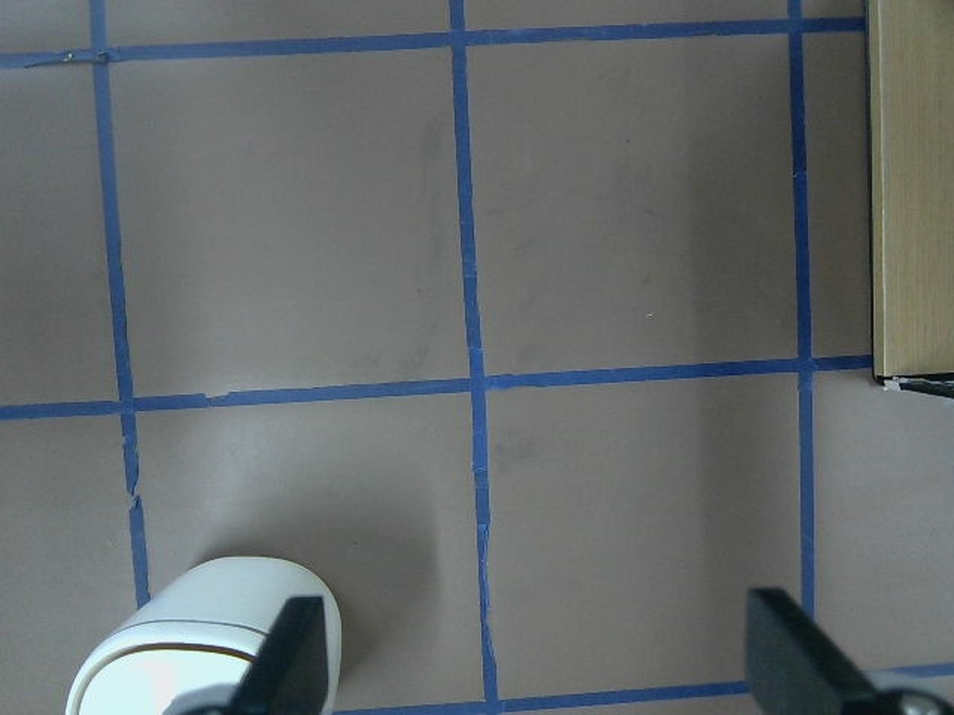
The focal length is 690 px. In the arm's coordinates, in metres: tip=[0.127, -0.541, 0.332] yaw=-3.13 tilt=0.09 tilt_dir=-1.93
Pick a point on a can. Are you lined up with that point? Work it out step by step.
Can: pixel (210, 633)
Spot straight below the gripper: (484, 435)
Error right in the image: about -0.148 m
Error up in the image: about -0.085 m
Image right, in the arm's axes = (cos(yaw), sin(yaw)) = (cos(-3.13), sin(-3.13)) = (-1.000, -0.012)
Image up, in the arm's axes = (-sin(yaw), cos(yaw)) = (0.012, -1.000)
Move = error right * image right + error up * image up = -0.148 * (-1.000, -0.012) + (-0.085) * (0.012, -1.000) = (0.147, 0.087) m
New position = tip + move = (0.127, -0.541) + (0.147, 0.087) = (0.274, -0.454) m
Length of the move = sqrt(0.147^2 + 0.087^2) = 0.171 m
Lined up (within 0.02 m)? 0.171 >= 0.02, so no
